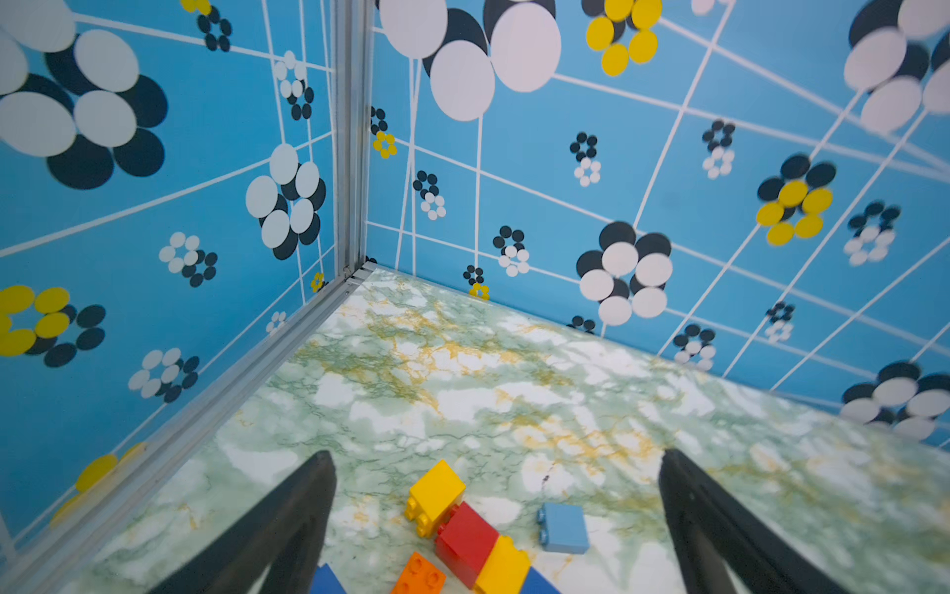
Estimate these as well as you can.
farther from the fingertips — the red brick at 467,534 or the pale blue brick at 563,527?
pale blue brick
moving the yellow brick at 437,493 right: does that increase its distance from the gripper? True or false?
false
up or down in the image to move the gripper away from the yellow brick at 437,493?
up
